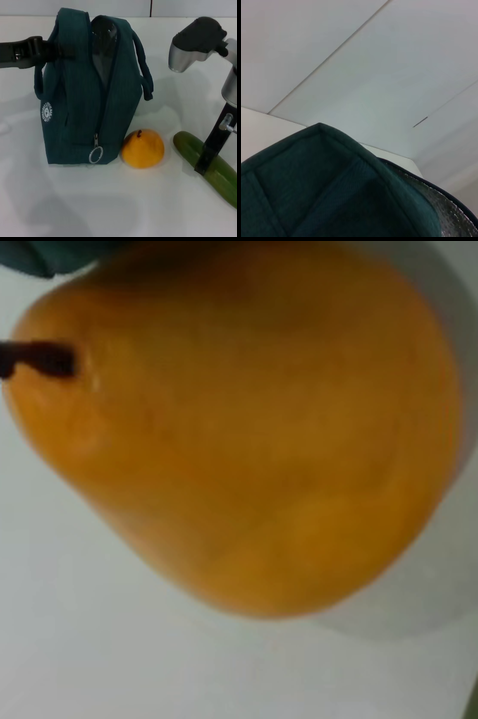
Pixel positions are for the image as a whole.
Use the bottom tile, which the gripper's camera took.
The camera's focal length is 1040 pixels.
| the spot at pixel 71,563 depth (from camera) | 23.1 cm |
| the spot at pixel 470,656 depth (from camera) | 20.5 cm |
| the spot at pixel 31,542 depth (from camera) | 23.4 cm |
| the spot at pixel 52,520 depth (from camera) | 23.2 cm |
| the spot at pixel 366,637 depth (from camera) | 21.0 cm |
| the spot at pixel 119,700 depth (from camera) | 22.9 cm |
